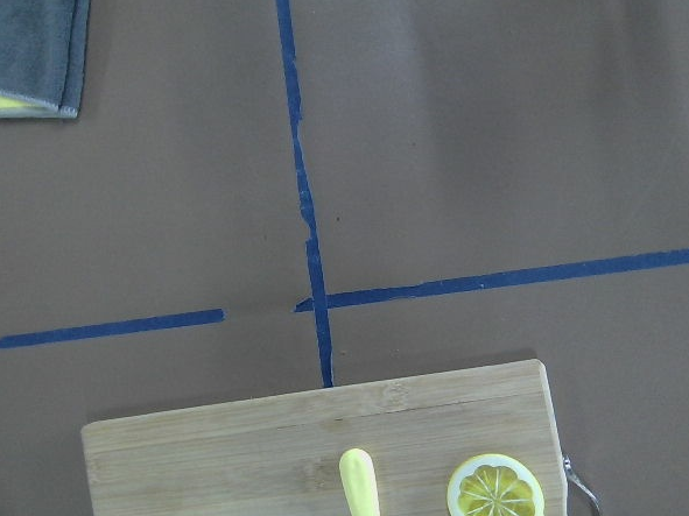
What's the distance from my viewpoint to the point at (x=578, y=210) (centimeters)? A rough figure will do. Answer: 36 cm.
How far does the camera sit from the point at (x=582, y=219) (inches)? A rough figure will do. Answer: 14 in.
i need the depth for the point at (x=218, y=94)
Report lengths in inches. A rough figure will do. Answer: 16 in.
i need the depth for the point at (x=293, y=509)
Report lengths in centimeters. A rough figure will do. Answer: 37 cm.
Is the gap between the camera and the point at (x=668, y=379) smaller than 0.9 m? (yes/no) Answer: Yes.
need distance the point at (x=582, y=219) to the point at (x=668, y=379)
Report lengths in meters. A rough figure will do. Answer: 0.12 m.
